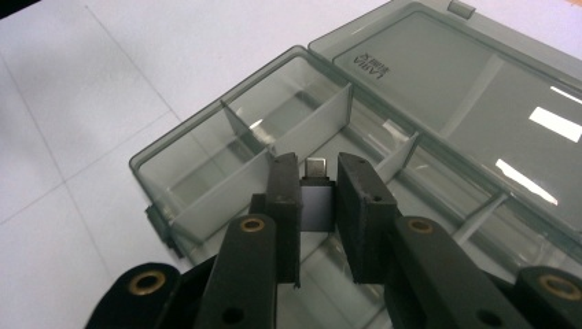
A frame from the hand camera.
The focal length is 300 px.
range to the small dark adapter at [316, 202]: 0.094 m
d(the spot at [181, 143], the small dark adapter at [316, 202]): 0.156 m
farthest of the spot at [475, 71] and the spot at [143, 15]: The spot at [143, 15]
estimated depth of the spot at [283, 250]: 0.076 m
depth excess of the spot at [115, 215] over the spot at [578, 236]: 0.078 m
